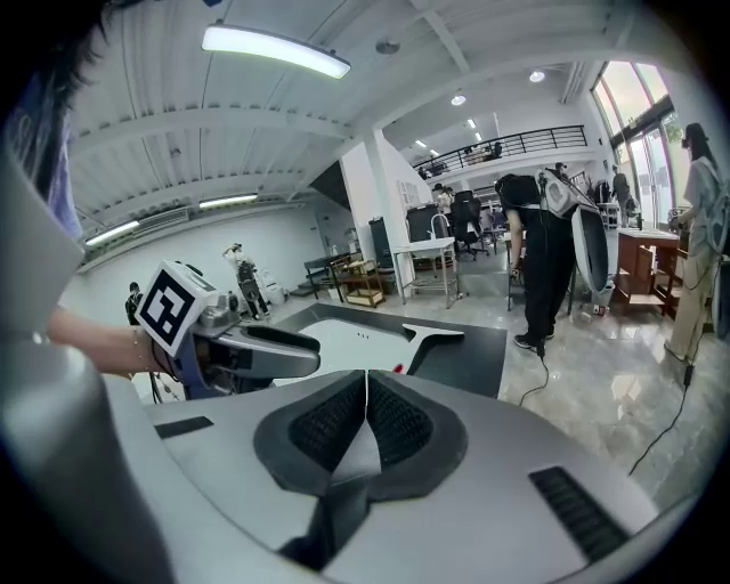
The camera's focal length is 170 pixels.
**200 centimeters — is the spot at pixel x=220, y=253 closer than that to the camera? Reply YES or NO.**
NO

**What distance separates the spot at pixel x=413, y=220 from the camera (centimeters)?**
approximately 254.6 centimeters

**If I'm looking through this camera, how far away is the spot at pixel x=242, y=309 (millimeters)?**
approximately 3785 millimeters

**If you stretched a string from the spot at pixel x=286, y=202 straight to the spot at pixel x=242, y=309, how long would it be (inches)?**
approximately 123.6 inches

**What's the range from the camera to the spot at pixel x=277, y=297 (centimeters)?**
approximately 421.2 centimeters

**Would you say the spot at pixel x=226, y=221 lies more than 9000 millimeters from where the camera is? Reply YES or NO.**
NO

